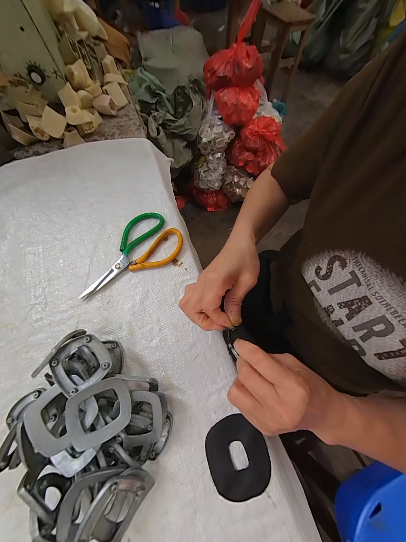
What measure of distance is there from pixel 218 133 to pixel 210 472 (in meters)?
1.210

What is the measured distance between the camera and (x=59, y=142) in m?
0.422

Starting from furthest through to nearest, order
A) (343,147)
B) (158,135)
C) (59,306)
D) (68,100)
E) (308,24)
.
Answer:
(308,24) → (158,135) → (68,100) → (59,306) → (343,147)

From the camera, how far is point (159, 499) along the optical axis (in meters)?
0.219

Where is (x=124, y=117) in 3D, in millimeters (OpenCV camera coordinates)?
(-197, -386, 458)

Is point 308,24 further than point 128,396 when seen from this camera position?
Yes

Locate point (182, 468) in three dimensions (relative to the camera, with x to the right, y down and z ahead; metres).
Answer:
(-0.025, 0.247, 0.228)

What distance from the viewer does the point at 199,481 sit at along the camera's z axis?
0.224 m

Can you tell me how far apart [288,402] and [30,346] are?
0.356 meters

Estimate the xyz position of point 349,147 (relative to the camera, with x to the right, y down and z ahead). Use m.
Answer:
(0.153, -0.128, 0.190)

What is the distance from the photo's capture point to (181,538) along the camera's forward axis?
20.9cm

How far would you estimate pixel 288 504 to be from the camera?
21.7 centimetres

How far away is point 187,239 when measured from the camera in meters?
0.352

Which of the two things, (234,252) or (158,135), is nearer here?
(234,252)

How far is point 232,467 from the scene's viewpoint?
0.751 ft

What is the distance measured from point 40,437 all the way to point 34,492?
49 mm

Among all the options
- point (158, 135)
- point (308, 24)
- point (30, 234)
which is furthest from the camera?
point (308, 24)

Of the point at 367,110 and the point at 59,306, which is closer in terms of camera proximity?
the point at 367,110

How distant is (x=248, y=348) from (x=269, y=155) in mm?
1166

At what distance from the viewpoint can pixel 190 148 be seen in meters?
1.028

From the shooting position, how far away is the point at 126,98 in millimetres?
478

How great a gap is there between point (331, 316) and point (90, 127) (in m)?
0.602

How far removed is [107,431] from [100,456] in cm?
3.5
